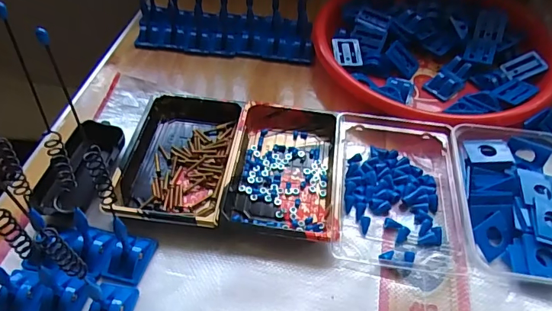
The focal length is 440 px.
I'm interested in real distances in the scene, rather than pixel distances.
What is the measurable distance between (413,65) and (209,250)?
35.6 cm

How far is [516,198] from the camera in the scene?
0.415 metres

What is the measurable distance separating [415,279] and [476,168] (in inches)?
5.16

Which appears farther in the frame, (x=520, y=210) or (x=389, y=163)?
(x=389, y=163)

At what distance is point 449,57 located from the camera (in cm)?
56.9

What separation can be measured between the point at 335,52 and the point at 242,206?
257mm

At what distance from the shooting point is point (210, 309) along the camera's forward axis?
0.360 metres

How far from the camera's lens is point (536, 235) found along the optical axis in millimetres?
392

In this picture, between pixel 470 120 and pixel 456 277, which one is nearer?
pixel 456 277

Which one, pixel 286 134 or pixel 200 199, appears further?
pixel 286 134

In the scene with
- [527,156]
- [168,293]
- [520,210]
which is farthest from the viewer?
[527,156]

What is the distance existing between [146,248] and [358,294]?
189 millimetres

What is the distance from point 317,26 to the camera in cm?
57.9

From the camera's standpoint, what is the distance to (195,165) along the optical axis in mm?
455

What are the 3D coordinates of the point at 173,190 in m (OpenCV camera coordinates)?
(-0.102, 0.035, 0.437)

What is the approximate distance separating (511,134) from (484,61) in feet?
0.454

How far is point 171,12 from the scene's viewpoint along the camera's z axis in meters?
0.618

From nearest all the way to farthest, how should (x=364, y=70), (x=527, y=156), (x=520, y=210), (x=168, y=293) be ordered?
1. (x=168, y=293)
2. (x=520, y=210)
3. (x=527, y=156)
4. (x=364, y=70)

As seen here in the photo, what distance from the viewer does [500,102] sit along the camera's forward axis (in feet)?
1.649

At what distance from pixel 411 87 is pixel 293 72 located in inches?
5.88

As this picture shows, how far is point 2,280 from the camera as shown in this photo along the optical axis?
339 millimetres

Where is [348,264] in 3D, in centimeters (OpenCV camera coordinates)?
(6.4, 9.8, 39.1)

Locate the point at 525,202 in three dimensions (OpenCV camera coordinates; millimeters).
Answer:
(233, 44, 410)
